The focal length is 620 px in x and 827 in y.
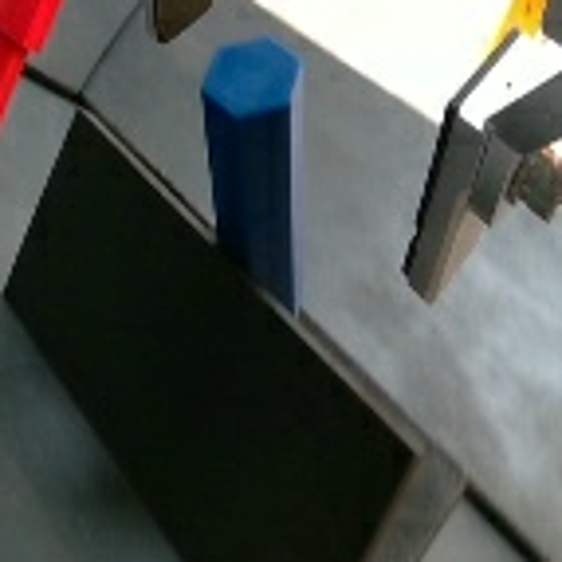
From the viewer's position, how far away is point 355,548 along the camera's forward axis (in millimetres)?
125

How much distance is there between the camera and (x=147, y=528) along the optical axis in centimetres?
14.4

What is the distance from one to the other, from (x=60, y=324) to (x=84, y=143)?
3.9 centimetres

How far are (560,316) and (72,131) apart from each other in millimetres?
330

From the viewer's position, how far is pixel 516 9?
1.742 ft

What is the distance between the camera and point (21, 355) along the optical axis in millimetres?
164

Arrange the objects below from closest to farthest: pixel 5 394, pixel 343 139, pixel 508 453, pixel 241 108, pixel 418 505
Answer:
pixel 241 108
pixel 5 394
pixel 418 505
pixel 508 453
pixel 343 139

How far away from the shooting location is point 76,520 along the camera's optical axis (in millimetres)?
130

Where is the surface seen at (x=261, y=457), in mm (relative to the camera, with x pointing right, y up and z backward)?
(-4, -29, -137)

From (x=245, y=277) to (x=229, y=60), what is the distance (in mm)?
37

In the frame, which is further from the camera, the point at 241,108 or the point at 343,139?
the point at 343,139

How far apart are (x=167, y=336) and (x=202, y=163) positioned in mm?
331

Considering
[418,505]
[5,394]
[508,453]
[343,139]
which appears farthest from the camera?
[343,139]

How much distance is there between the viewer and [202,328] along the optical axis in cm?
14.7

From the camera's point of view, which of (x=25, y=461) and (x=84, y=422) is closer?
(x=25, y=461)

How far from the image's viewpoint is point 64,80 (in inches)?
19.48

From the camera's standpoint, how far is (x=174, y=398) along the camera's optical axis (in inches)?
5.87

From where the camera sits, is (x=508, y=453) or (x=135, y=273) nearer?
(x=135, y=273)

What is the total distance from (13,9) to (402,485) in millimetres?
189

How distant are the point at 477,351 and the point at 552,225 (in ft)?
0.362

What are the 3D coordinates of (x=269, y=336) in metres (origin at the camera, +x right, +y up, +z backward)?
(-0.003, -0.009, -0.138)

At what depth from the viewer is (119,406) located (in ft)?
0.515

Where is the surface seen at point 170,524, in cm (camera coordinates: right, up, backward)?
(-2.6, -4.3, -14.6)
